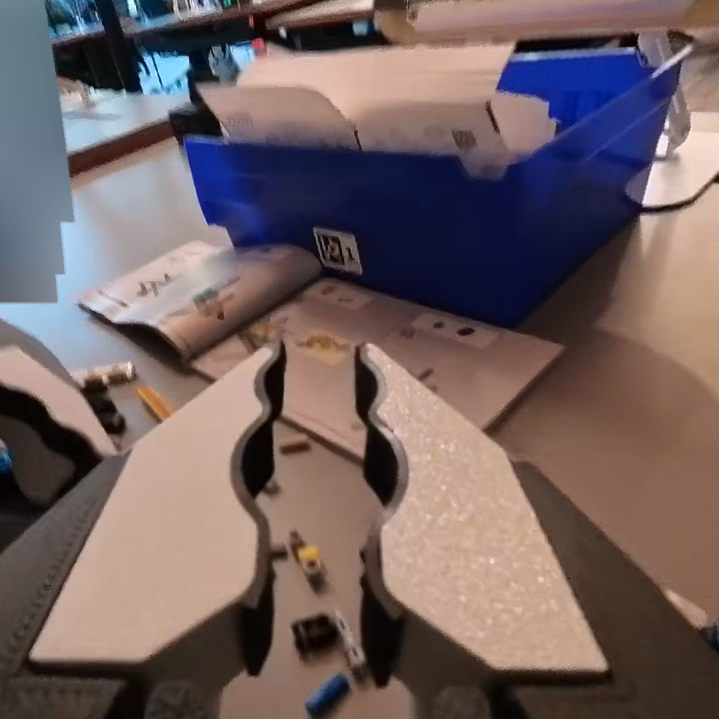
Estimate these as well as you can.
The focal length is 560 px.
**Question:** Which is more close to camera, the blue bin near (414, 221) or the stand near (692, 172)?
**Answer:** the blue bin

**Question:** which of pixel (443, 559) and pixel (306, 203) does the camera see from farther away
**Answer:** pixel (306, 203)

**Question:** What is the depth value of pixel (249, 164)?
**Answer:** 0.401 metres

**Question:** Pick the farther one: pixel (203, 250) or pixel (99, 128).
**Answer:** pixel (99, 128)

